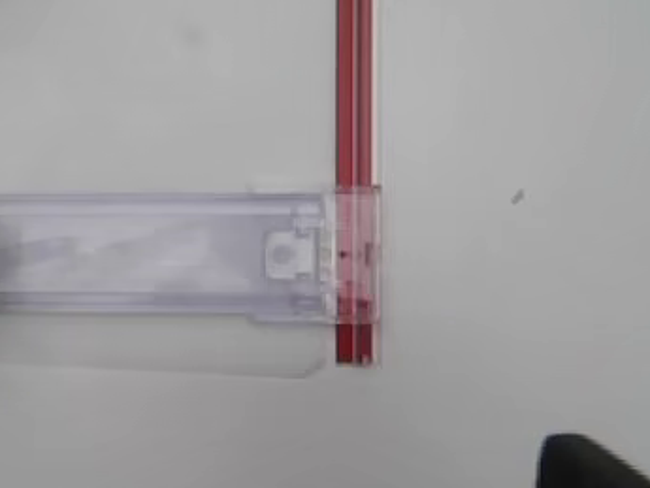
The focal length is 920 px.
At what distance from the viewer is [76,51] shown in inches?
10.06

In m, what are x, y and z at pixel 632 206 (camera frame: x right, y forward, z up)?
(0.082, 0.260, 0.010)

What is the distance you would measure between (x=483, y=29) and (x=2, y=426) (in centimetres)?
17.4

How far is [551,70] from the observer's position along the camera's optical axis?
259 mm

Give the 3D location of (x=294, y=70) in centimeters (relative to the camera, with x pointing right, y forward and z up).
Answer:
(-0.8, 25.7, 4.8)

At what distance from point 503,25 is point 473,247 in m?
0.061

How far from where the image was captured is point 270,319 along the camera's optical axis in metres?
0.256

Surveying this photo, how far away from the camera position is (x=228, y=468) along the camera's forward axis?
257 millimetres

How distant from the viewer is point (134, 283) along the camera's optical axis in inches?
10.06

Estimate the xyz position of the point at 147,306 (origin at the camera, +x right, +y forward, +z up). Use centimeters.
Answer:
(-5.0, 25.6, -1.8)

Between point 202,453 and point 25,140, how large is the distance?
0.335 feet

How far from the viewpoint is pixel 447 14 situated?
0.258m

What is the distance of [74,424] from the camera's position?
25.5 cm

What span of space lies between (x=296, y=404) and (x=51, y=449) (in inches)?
2.80

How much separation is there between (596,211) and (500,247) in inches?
1.06

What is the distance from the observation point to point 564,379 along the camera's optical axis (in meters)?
0.259

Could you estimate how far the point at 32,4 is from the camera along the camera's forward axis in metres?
0.255

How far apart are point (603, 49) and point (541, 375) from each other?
89mm
